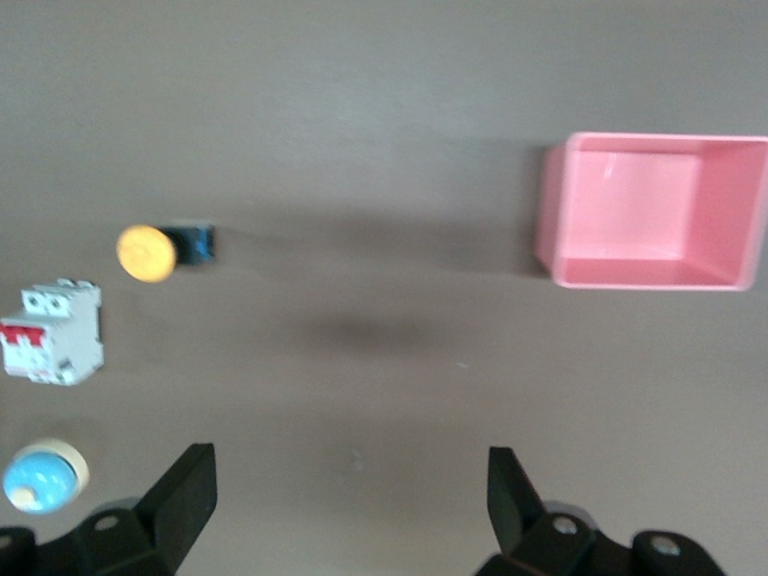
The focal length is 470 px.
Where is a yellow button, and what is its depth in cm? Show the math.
Pixel: (145, 249)
Edge pixels: (119, 240), (173, 267)
Size in the image = √((173 − 119)² + (267 − 240)²) = 60 px
Physical size ≈ 4.0 cm
Depth = focal length × physical size ÷ size in the image = 470 × 4.0 ÷ 60 = 31.3 cm
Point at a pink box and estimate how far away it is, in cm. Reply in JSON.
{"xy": [643, 210], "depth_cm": 39.6}
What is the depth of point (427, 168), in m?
0.39
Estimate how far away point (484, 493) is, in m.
0.46
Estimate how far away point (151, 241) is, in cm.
31.6
